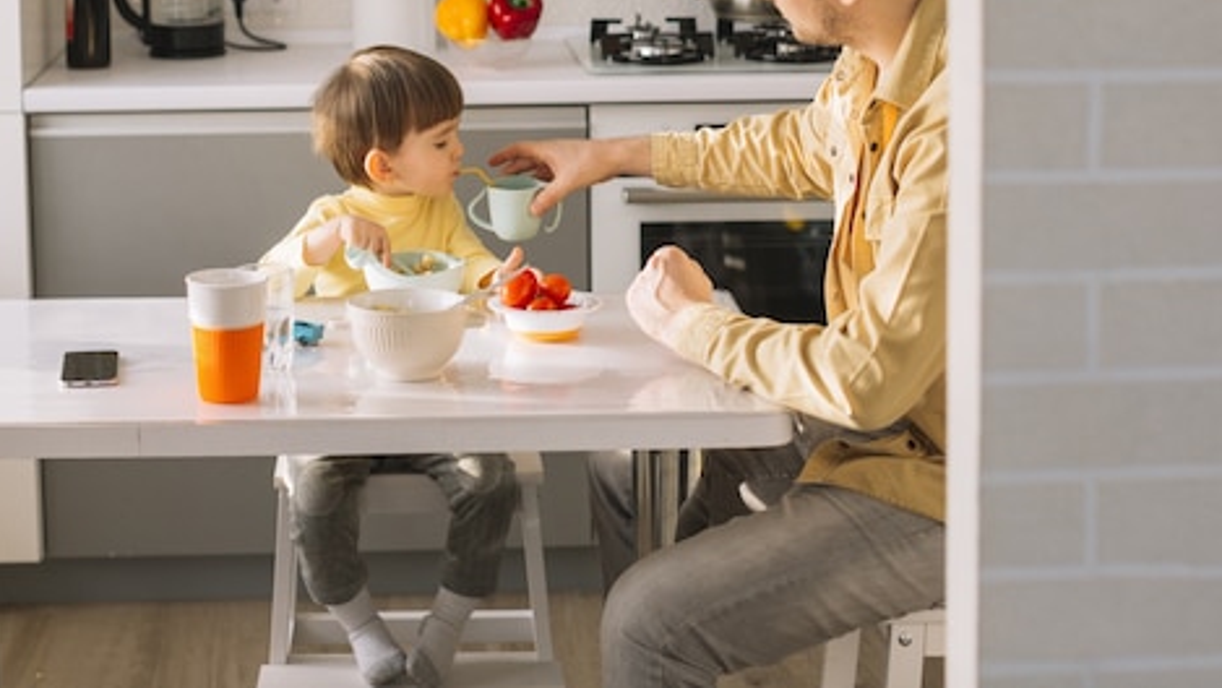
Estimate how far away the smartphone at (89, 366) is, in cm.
266.4
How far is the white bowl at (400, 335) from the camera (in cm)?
263.7
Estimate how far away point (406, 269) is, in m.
2.896
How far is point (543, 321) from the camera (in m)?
2.842
